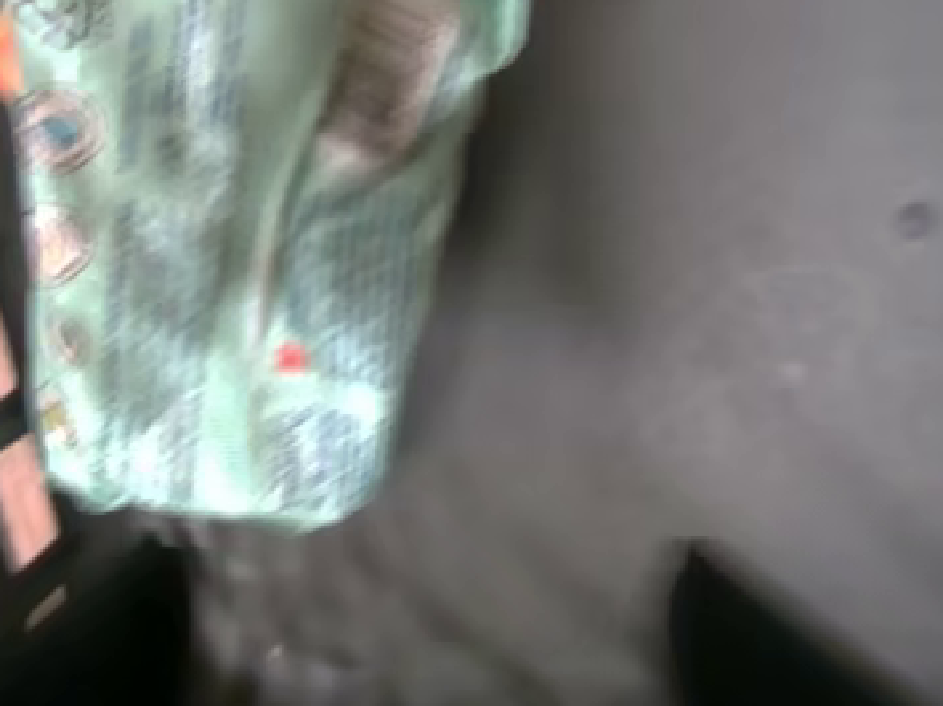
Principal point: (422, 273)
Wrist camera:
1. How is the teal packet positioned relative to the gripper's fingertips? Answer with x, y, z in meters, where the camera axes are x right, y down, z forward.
(-0.021, -0.067, 0.025)
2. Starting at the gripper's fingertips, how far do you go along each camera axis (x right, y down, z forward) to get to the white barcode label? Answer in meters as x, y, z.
(-0.002, -0.069, 0.025)
